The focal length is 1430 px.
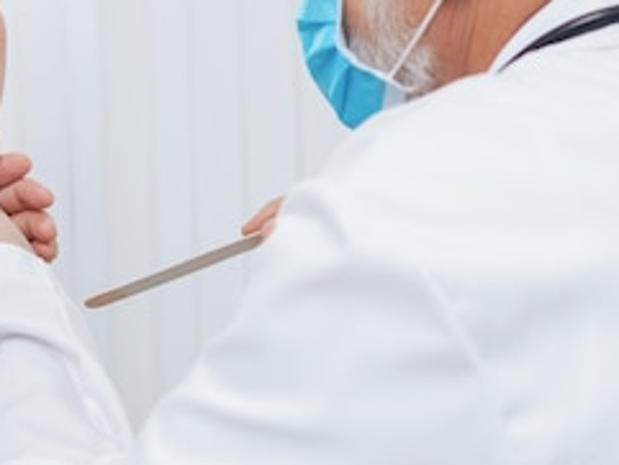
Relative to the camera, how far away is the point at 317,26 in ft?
3.37

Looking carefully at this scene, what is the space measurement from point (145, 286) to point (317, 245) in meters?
0.44

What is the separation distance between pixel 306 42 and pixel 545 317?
434 millimetres

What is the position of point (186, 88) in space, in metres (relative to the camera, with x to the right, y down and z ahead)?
(-0.14, -0.17, 1.65)

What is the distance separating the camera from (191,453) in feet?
2.34

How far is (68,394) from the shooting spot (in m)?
0.88

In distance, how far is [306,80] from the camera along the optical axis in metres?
1.58

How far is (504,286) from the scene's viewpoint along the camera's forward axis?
0.66 m

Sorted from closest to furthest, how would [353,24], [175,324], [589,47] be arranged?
[589,47] → [353,24] → [175,324]

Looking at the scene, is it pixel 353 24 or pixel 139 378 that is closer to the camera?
pixel 353 24

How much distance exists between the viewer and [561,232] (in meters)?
0.67

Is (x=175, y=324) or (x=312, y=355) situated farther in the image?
(x=175, y=324)

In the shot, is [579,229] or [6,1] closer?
[579,229]

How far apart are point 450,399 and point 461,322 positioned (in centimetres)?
4

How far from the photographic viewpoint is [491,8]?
35.3 inches

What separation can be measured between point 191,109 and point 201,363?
938 mm

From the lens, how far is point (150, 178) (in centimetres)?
170

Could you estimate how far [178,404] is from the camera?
0.73m

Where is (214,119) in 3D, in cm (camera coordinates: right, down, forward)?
(-11, -13, 163)

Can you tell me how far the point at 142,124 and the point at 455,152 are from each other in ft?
3.45

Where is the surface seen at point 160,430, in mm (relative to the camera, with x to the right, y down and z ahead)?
(-76, 101, 732)

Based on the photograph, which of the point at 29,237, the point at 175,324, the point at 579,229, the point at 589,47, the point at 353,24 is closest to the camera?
the point at 579,229

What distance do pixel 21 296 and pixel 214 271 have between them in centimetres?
69
